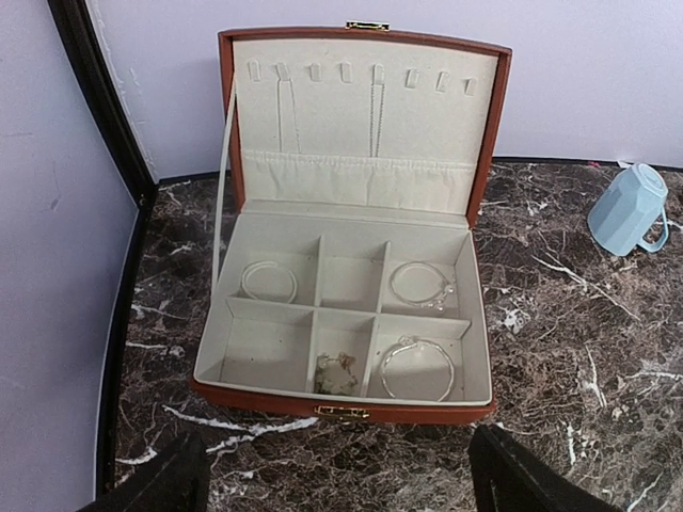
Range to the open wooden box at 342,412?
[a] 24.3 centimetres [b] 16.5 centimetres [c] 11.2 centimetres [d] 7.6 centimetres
[a]

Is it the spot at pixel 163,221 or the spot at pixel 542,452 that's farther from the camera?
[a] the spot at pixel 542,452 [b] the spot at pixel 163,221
[b]

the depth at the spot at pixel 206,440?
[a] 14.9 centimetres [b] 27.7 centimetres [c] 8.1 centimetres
[b]

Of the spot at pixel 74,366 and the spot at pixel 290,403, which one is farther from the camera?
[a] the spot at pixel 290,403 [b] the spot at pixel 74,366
[b]

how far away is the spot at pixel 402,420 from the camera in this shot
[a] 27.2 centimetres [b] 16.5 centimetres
[a]

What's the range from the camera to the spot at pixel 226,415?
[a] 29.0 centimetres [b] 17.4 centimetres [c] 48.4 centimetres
[a]

